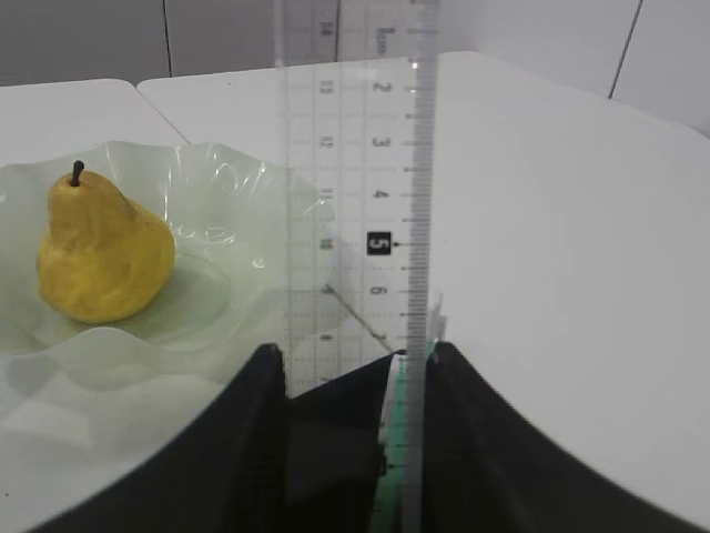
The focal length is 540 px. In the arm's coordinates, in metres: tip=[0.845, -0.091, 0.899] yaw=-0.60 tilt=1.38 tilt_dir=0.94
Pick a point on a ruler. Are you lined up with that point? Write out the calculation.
Ruler: pixel (356, 188)
Going straight down, the gripper lands at: (349, 369)
Offset right in the image ~ -0.003 m
Offset up in the image ~ 0.017 m
Image right, in the arm's axes = (cos(yaw), sin(yaw)) = (cos(-0.60), sin(-0.60)) = (0.825, -0.565)
Image up, in the arm's axes = (-sin(yaw), cos(yaw)) = (0.565, 0.825)
Move = offset right * image right + offset up * image up = -0.003 * (0.825, -0.565) + 0.017 * (0.565, 0.825) = (0.007, 0.016) m
Target = tip + move = (0.845, -0.091) + (0.007, 0.016) = (0.852, -0.075) m
Length of the move = sqrt(0.007**2 + 0.016**2) = 0.017 m
Lined up (within 0.02 m)? 0.017 < 0.02, so yes
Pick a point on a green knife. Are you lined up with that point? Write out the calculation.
Green knife: pixel (391, 444)
Going straight down, the gripper lands at: (349, 369)
Offset right in the image ~ 0.012 m
Offset up in the image ~ -0.007 m
Image right, in the arm's axes = (cos(yaw), sin(yaw)) = (cos(-0.60), sin(-0.60)) = (0.825, -0.565)
Image up, in the arm's axes = (-sin(yaw), cos(yaw)) = (0.565, 0.825)
Move = offset right * image right + offset up * image up = 0.012 * (0.825, -0.565) + (-0.007) * (0.565, 0.825) = (0.006, -0.013) m
Target = tip + move = (0.845, -0.091) + (0.006, -0.013) = (0.851, -0.104) m
Length of the move = sqrt(0.006**2 + (-0.013)**2) = 0.014 m
Lined up (within 0.02 m)? 0.014 < 0.02, so yes
